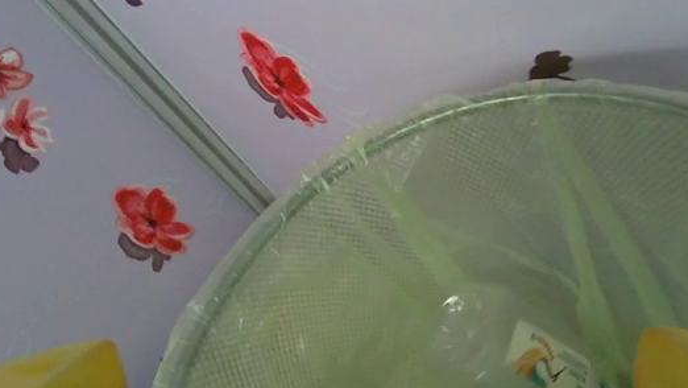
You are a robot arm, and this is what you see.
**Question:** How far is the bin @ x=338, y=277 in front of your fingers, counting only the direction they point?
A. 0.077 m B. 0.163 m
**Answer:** B. 0.163 m

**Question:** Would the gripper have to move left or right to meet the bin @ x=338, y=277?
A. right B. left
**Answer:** B. left

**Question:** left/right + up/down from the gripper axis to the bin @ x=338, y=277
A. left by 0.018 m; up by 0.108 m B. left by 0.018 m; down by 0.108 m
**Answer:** B. left by 0.018 m; down by 0.108 m

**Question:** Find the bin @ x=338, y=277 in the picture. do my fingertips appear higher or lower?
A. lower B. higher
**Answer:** A. lower

